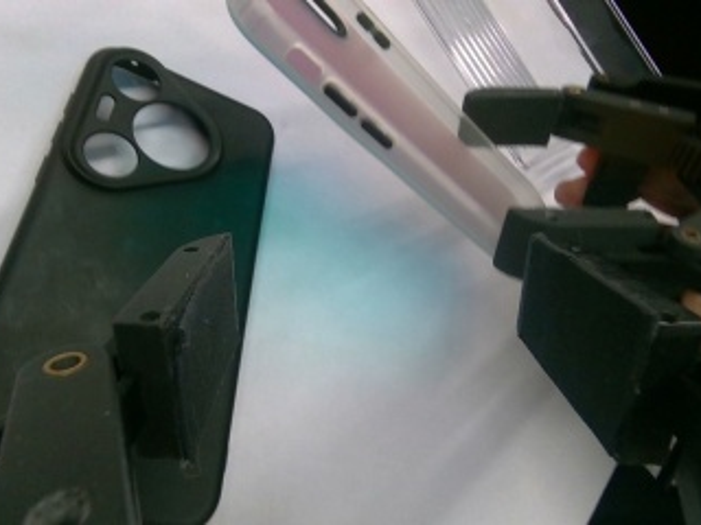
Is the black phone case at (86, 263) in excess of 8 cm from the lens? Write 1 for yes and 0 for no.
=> 1
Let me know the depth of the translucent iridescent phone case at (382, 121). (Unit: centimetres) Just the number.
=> 15.7
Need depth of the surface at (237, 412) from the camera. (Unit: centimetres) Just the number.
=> 16.6
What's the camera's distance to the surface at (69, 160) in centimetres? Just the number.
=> 15.2
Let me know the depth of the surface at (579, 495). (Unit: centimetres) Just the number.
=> 25.1
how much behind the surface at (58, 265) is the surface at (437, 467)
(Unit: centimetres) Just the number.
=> 6.5
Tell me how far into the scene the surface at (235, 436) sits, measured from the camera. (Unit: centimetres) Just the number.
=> 16.3
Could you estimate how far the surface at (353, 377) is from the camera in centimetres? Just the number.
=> 19.9
